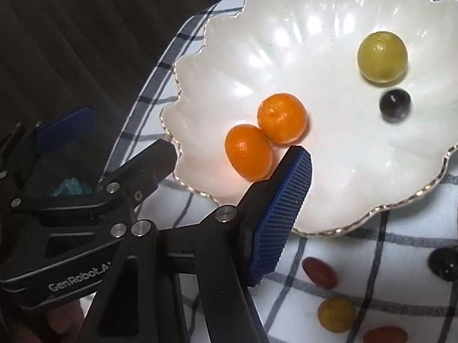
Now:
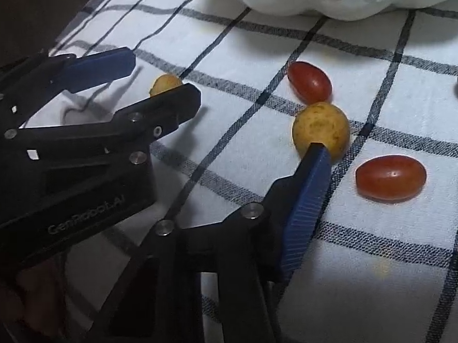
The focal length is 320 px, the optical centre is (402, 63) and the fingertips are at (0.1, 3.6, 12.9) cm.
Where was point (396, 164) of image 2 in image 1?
[387, 331]
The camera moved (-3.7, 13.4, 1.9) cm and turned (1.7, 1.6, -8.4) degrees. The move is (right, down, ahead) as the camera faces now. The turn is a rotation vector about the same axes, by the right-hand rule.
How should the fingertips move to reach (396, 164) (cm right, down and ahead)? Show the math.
Match in image 1: (387, 331)
Lens distortion: too large to triangulate
Depth ≈ 12.5 cm
Right of the camera ≈ -0.2 cm
Down from the camera ≈ 4.1 cm
From the fingertips = (right, down, depth) − fingertips = (-0.2, 4.1, 12.5) − (0.1, 3.6, 12.9) = (-0.3, 0.5, -0.4) cm
Is that point where the fingertips would close? yes
